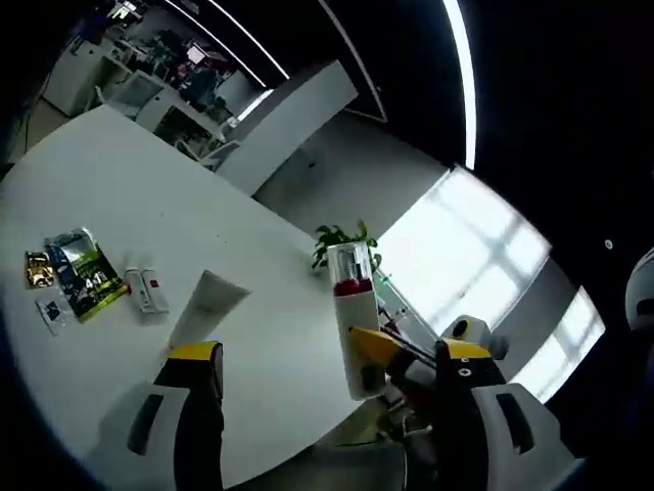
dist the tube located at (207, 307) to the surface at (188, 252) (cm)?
From the tube located at (207, 307) to the surface at (188, 252) it is 32.4 centimeters.
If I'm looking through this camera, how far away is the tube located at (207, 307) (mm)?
The range from the camera to the tube located at (207, 307) is 207 millimeters.
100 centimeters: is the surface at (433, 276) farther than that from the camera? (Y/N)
Y
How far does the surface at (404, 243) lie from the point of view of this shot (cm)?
In camera coordinates, the surface at (404, 243) has a depth of 256.7 centimeters.
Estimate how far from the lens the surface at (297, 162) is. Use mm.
The z-distance from the camera to the surface at (297, 162) is 3816 millimeters.
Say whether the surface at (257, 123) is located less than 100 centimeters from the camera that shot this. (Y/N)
N
